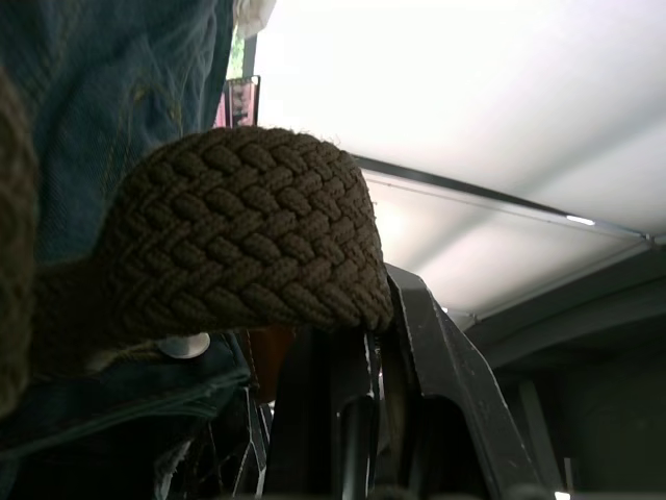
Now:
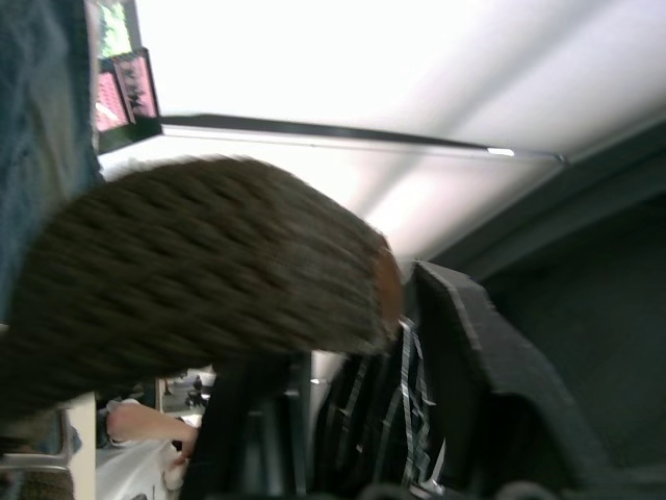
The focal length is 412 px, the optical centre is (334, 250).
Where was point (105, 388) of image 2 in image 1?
on the gripper
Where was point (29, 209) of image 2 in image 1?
hidden
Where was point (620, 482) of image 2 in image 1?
on the gripper
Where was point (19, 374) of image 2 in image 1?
on the gripper
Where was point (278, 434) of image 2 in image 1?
on the gripper
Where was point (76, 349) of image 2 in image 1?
on the gripper
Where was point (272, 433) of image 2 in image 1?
on the gripper
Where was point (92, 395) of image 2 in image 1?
on the gripper
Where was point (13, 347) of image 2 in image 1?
on the gripper
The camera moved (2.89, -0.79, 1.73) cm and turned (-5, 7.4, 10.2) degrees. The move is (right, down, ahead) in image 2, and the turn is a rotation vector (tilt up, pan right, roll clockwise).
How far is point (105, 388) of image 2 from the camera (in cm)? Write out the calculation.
In image 1: it moves with the camera, so can't triangulate
Depth by eye ~ 6.7 cm
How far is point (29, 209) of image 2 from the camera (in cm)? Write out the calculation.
In image 1: hidden, so can't triangulate
Depth by eye ~ 28.2 cm
